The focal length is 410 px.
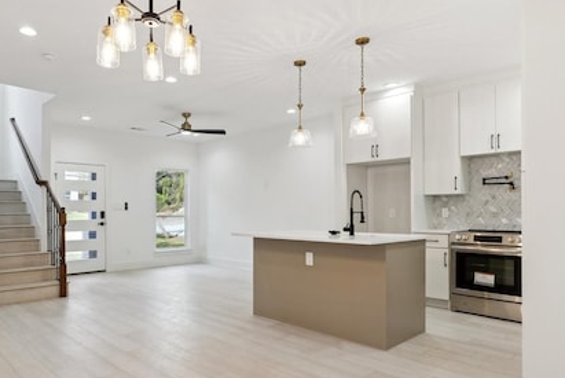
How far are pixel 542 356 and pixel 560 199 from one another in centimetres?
84

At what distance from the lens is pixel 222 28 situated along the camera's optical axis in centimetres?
382

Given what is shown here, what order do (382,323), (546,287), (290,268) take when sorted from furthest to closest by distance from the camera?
(290,268) > (382,323) > (546,287)

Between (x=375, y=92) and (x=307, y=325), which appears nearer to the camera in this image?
(x=307, y=325)

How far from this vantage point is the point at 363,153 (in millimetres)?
6129

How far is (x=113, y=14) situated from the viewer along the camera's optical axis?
2.22 m

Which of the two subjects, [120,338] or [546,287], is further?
[120,338]

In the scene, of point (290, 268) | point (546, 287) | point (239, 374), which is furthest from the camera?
point (290, 268)

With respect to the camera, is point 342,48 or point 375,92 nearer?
point 342,48

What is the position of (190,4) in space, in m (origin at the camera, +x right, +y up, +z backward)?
(-0.76, 1.46, -3.37)

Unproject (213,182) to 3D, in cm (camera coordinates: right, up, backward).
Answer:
(-164, 14, -951)

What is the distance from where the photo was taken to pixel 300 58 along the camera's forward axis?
4.62 m

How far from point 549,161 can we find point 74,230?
7.57m

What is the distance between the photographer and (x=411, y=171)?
5.73m

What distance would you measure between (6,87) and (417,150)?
7953 millimetres

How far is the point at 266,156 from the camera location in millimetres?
8471

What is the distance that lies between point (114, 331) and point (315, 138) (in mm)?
4968

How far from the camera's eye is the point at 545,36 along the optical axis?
2383 mm

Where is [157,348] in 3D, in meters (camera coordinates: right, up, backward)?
(-1.11, -1.41, -3.42)

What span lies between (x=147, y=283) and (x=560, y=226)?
5.89 metres

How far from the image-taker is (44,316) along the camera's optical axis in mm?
4359

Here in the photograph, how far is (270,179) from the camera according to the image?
27.5ft

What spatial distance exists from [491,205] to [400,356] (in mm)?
2868
